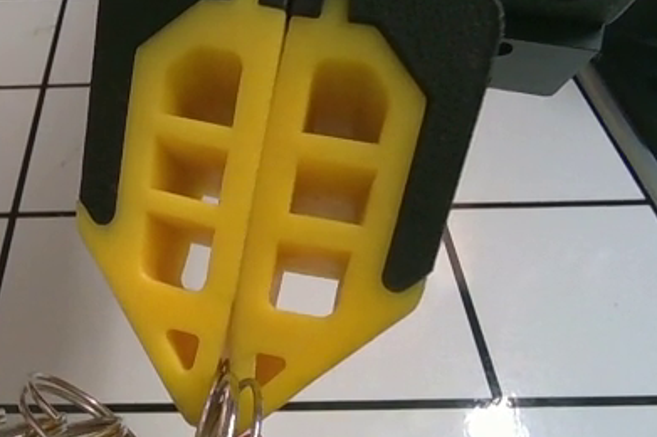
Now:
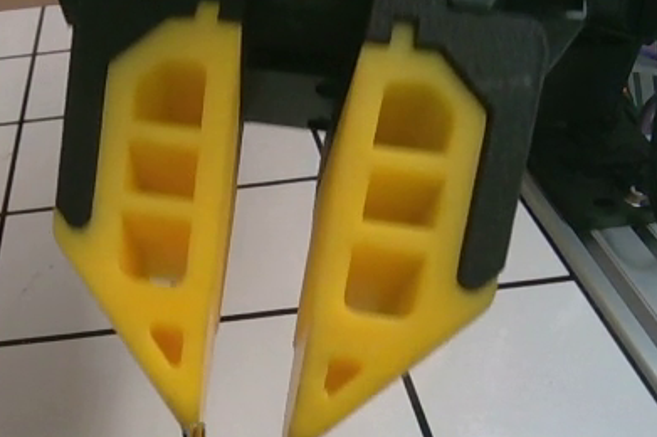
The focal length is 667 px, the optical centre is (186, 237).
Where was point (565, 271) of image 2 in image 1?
[641, 195]
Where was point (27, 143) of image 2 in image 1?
[71, 18]
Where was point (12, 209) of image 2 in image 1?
[53, 82]
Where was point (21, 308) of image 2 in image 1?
[58, 180]
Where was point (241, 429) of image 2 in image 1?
hidden
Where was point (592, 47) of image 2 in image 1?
out of view
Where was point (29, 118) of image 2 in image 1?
out of view
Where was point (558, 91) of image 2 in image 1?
out of view
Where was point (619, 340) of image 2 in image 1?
out of view
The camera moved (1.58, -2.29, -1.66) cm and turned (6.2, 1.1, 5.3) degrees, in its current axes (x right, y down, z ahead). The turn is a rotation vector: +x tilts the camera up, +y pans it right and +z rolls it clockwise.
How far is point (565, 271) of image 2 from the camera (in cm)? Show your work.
Match in image 1: (641, 195)
Lens distortion: small
Corrected for the turn = (641, 195) rotated by (-6.2, -1.1, -5.3) degrees = (618, 227)
Parallax in x = 618 - 565 = 53 px
Pixels from centre = 618 - 186 = 432 px
Depth = (focal length * move right - pixels from centre * move ahead) / parallax = (667 * 1.58 - 432 * (-1.66)) / 53 = (1053.86 - (-717.12)) / 53 = 1770.98 / 53 = 33.4 cm
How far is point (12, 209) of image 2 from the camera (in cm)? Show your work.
Match in image 1: (53, 82)
Lens distortion: small
Corrected for the turn = (53, 82) rotated by (-6.2, -1.1, -5.3) degrees = (32, 169)
Parallax in y = 169 - 209 = -40 px
Pixels from centre = 169 - 237 = -68 px
Depth = (focal length * move down - pixels from centre * move ahead) / parallax = (667 * (-2.29) - (-68) * (-1.66)) / (-40) = (-1527.43 - 112.88) / (-40) = -1640.31 / (-40) = 41.0 cm
